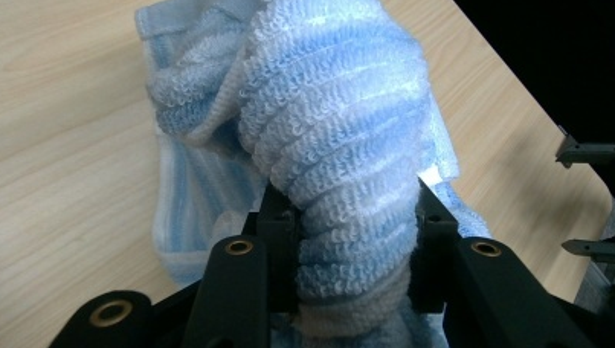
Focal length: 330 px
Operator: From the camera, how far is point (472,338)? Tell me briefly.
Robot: From where the picture was taken, point (472,338) is about 0.064 meters away.
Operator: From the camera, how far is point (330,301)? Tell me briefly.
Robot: From where the picture was taken, point (330,301) is about 0.077 meters away.
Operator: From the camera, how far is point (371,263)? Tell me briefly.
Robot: From where the picture was taken, point (371,263) is about 0.077 meters away.
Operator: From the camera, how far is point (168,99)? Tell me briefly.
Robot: From where the picture was taken, point (168,99) is about 0.113 meters away.
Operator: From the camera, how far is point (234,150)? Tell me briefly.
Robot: From where the picture was taken, point (234,150) is about 0.118 meters away.
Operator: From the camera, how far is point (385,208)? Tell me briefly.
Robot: From where the picture was taken, point (385,208) is about 0.078 meters away.
